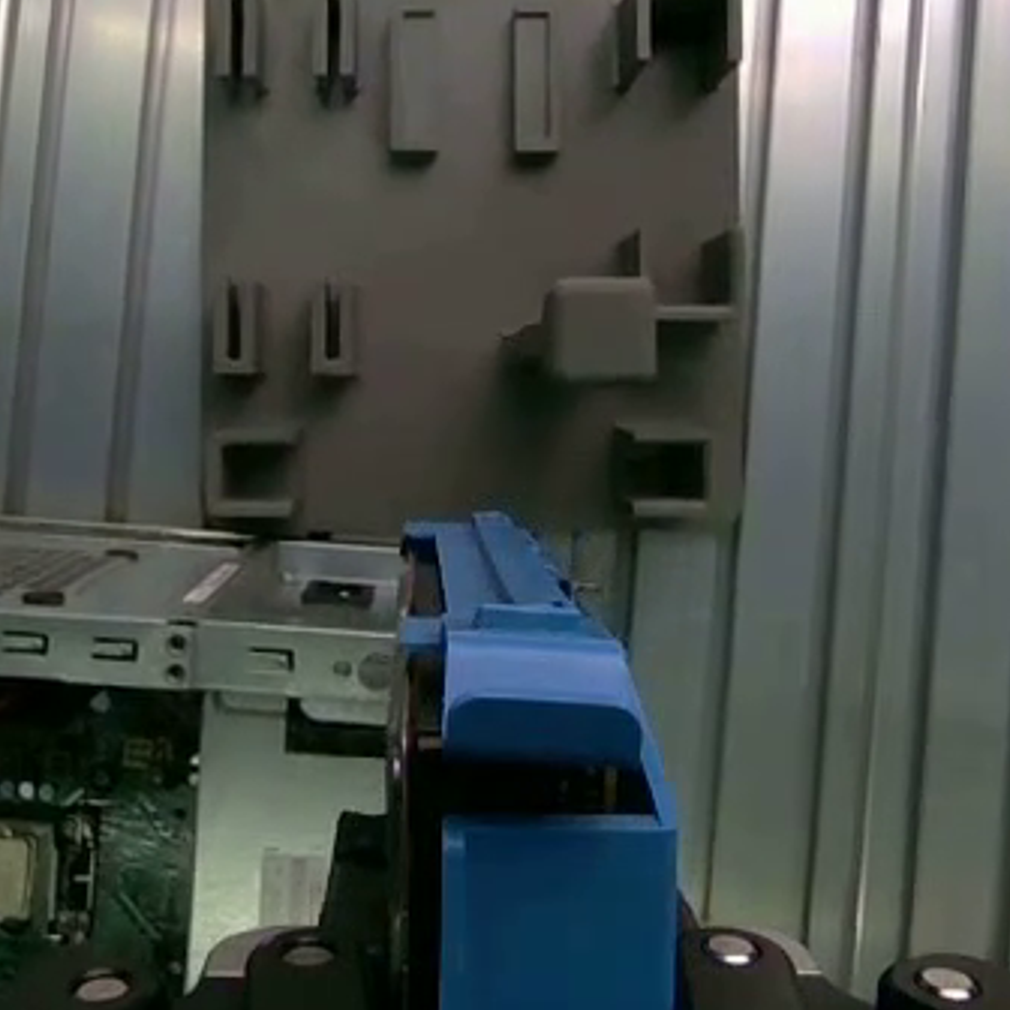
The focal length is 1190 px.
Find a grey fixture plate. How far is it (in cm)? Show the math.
Pixel: (473, 250)
Edge pixels: (202, 254), (740, 254)
Size in the image = 740 − 202 = 538 px
Actual size ≈ 20.1 cm
Depth = focal length × actual size / size in the image = 1190 × 20.1 / 538 = 44.5 cm
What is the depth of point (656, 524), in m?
0.463
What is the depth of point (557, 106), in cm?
45.1
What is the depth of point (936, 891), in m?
0.461
